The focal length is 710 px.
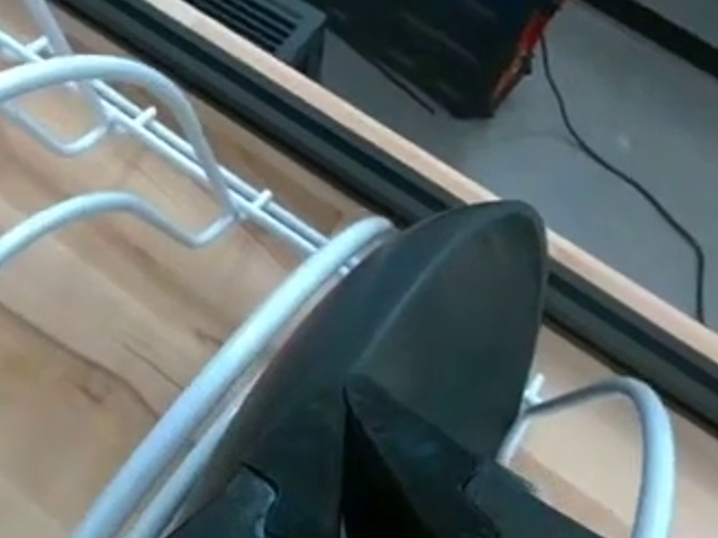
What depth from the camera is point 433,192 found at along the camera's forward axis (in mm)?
323

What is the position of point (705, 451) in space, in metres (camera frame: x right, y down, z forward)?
(0.142, 0.075, 0.305)

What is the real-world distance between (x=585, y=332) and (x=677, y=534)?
8.6cm

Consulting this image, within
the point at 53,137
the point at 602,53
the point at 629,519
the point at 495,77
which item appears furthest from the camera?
the point at 602,53

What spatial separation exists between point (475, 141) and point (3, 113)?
3.610 feet

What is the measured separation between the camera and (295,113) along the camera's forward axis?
329mm

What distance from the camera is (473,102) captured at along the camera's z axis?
1302mm

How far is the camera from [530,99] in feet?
4.571

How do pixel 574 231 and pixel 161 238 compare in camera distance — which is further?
pixel 574 231

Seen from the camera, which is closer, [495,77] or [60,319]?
[60,319]

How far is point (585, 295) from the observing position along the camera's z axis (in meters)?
0.314

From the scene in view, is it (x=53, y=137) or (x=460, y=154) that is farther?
(x=460, y=154)

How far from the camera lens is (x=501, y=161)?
1338 millimetres

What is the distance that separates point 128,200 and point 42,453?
11.0 cm

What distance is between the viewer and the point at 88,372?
28.7cm

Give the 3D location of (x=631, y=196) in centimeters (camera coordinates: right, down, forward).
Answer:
(48.7, -13.0, 134.2)

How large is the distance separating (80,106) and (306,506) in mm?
313

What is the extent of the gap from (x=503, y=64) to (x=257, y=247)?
98.1 cm

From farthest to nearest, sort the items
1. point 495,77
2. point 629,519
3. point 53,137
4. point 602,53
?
1. point 602,53
2. point 495,77
3. point 53,137
4. point 629,519

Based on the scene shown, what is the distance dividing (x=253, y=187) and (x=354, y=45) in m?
1.103

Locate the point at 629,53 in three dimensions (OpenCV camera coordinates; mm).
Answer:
(524, -421, 1460)

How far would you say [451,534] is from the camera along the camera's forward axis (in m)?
0.063

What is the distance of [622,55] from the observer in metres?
1.456
